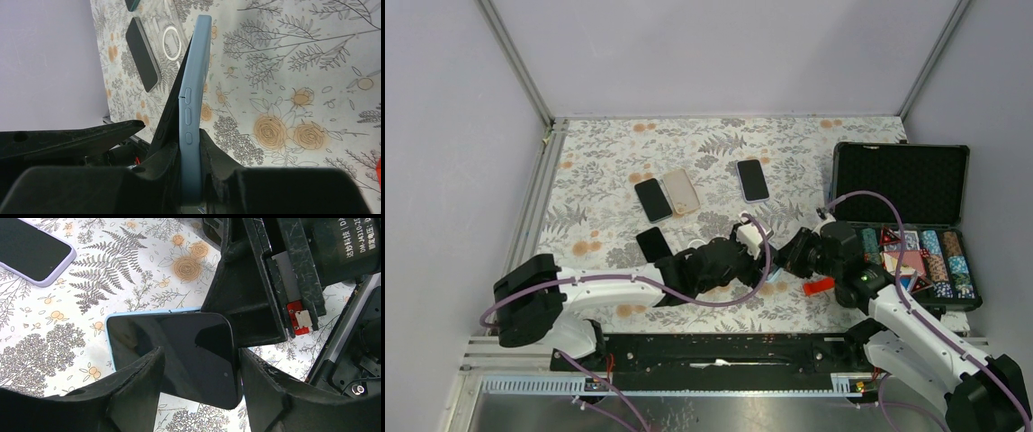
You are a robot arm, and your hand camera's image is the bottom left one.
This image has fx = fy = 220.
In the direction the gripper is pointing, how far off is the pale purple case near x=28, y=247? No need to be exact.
Estimated 8 inches.
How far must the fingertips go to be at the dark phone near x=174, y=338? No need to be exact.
Roughly 1 inch.
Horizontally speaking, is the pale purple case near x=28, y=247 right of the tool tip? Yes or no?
no
